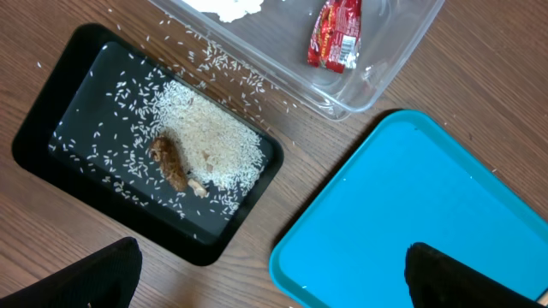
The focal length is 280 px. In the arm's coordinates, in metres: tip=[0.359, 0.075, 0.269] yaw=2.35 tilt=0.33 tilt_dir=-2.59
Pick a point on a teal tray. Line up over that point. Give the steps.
Teal tray: pixel (412, 192)
Where the gripper would land: (259, 153)
Gap right in the picture ≈ 0.213 m
Gap up in the picture ≈ -0.056 m
Picture right, in the arm's axes = (cos(yaw), sin(yaw)) = (cos(2.35), sin(2.35)) = (-0.703, 0.711)
Picture up, in the arm's axes = (-sin(yaw), cos(yaw)) = (-0.711, -0.703)
Move = gap right × picture right + gap up × picture up = 0.213 × (-0.703, 0.711) + (-0.056) × (-0.711, -0.703) = (-0.110, 0.191) m
Target = tip + move = (0.359, 0.075) + (-0.110, 0.191) = (0.249, 0.266) m
Distance to move = √((-0.110)² + 0.191²) = 0.220 m
Lined up to begin with (within 0.02 m)? 0.220 ≥ 0.02, so no
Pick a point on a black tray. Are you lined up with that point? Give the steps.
Black tray: pixel (73, 106)
Where the gripper would land: (259, 153)
Gap right in the picture ≈ -0.229 m
Gap up in the picture ≈ 0.057 m
Picture right, in the arm's axes = (cos(yaw), sin(yaw)) = (cos(2.35), sin(2.35)) = (-0.703, 0.711)
Picture up, in the arm's axes = (-sin(yaw), cos(yaw)) = (-0.711, -0.703)
Move = gap right × picture right + gap up × picture up = -0.229 × (-0.703, 0.711) + 0.057 × (-0.711, -0.703) = (0.120, -0.203) m
Target = tip + move = (0.359, 0.075) + (0.120, -0.203) = (0.479, -0.128) m
Distance to move = √(0.120² + (-0.203)²) = 0.236 m
Lined up (within 0.02 m)? 0.236 ≥ 0.02, so no
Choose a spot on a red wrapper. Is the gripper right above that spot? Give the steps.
Red wrapper: pixel (337, 28)
Where the gripper would land: (259, 153)
Gap right in the picture ≈ 0.090 m
Gap up in the picture ≈ 0.149 m
Picture right, in the arm's axes = (cos(yaw), sin(yaw)) = (cos(2.35), sin(2.35)) = (-0.703, 0.711)
Picture up, in the arm's axes = (-sin(yaw), cos(yaw)) = (-0.711, -0.703)
Move = gap right × picture right + gap up × picture up = 0.090 × (-0.703, 0.711) + 0.149 × (-0.711, -0.703) = (-0.169, -0.041) m
Target = tip + move = (0.359, 0.075) + (-0.169, -0.041) = (0.190, 0.034) m
Distance to move = √((-0.169)² + (-0.041)²) = 0.174 m
Lined up (within 0.02 m)? 0.174 ≥ 0.02, so no
